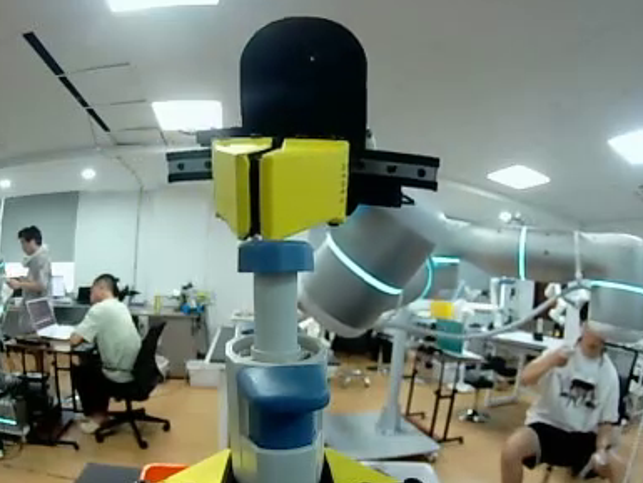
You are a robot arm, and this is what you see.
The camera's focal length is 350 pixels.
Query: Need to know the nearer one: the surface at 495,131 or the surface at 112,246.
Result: the surface at 495,131
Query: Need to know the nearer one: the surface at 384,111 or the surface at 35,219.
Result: the surface at 384,111
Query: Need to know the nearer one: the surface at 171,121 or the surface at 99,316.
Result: the surface at 99,316
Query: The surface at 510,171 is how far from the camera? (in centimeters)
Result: 379 centimeters
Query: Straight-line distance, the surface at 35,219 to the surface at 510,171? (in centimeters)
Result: 690 centimeters
